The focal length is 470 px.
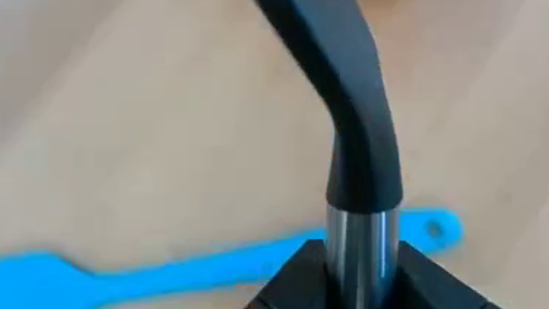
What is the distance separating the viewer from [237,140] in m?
0.20

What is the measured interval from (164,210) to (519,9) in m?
0.17

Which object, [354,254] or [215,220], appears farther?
[215,220]

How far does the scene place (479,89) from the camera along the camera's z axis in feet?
0.62

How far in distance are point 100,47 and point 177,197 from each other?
0.247 feet

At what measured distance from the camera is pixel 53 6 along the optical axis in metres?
0.22

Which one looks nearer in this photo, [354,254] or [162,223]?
[354,254]

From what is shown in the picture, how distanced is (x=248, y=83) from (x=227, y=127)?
0.02 metres

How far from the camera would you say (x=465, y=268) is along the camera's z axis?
174 mm

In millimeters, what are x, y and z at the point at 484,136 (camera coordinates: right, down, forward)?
(84, -7, 184)

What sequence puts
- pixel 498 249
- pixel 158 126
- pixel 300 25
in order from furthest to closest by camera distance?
pixel 158 126 → pixel 498 249 → pixel 300 25

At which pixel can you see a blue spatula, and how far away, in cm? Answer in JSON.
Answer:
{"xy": [152, 282], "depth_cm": 18.4}

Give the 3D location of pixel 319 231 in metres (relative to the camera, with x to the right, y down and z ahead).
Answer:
(0.018, 0.030, 0.183)

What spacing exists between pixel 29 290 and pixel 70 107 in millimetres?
76

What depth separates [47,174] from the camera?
0.661ft

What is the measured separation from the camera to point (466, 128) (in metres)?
0.18

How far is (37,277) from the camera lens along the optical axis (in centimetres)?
18.8

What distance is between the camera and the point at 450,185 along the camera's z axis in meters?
0.18
